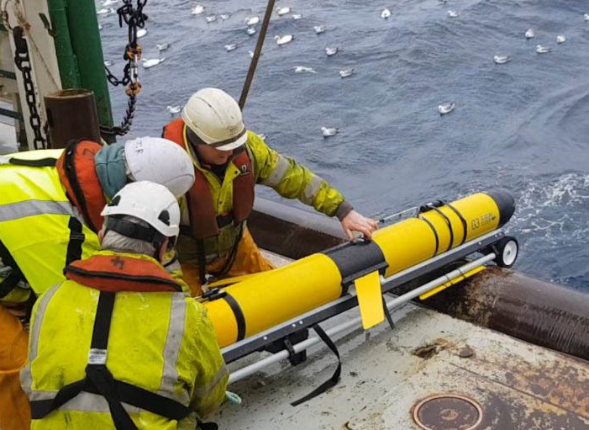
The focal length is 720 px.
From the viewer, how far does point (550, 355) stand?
3654mm

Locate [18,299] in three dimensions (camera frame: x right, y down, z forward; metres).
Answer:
(-0.97, 0.30, 2.55)

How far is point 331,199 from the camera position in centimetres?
377

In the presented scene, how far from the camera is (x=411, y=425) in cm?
312

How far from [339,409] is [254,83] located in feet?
39.1

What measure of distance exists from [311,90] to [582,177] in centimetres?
598

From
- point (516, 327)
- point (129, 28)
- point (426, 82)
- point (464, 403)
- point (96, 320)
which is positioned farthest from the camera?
point (426, 82)

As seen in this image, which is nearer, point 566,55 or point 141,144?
point 141,144

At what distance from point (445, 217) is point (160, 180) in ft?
7.09

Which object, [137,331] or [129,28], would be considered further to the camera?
[129,28]

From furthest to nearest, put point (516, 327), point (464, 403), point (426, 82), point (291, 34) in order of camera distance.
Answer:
point (291, 34) > point (426, 82) > point (516, 327) > point (464, 403)

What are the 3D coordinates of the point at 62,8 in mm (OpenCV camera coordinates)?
(-1398, -1241, 4344)

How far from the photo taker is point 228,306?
3273 mm

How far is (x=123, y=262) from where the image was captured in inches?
78.6

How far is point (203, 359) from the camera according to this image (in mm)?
2240

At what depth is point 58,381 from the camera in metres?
2.03

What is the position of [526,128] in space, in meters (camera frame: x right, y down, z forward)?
(3.49, -1.30, 10.80)

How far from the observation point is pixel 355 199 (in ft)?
30.0

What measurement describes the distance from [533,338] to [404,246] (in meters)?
0.87

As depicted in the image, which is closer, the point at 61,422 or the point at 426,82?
the point at 61,422

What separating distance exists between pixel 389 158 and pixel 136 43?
20.2 feet

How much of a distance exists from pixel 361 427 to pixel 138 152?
1557 mm

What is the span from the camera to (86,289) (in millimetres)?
2022
